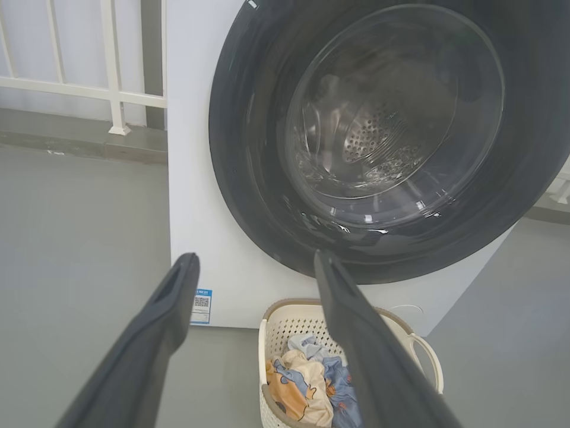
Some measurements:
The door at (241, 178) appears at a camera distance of 38 cm.
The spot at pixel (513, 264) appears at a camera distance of 109 cm.
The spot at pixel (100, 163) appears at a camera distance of 101 cm.
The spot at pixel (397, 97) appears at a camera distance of 41 cm.
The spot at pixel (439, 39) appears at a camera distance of 35 cm.
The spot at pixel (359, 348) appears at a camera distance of 8 cm.
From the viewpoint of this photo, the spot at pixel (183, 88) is 33 cm away.
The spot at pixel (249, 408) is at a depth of 50 cm.
